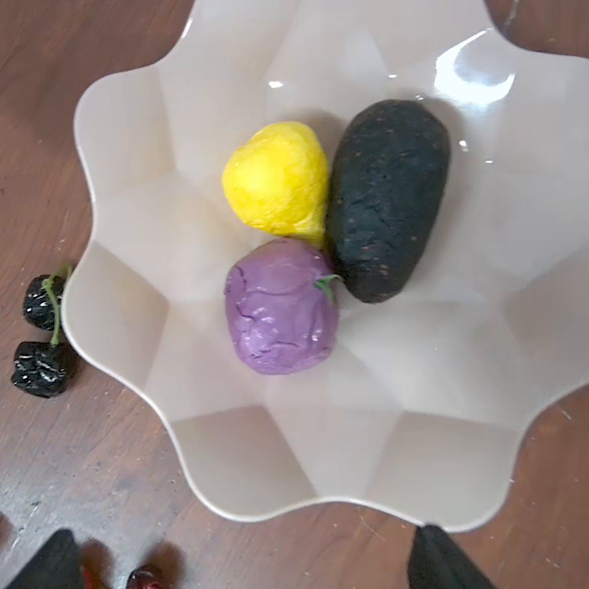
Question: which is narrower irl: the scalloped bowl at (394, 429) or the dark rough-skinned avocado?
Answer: The dark rough-skinned avocado.

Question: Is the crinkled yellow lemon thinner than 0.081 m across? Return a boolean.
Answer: True

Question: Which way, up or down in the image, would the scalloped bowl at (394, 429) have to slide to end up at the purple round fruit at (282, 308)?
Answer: Up.

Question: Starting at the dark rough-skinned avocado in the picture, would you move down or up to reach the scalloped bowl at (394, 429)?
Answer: Down.

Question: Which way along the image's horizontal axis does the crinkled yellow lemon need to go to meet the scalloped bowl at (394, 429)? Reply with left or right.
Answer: Right.

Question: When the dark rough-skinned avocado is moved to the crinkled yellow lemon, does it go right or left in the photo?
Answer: Left.

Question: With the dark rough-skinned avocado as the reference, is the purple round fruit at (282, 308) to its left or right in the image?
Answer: Left.

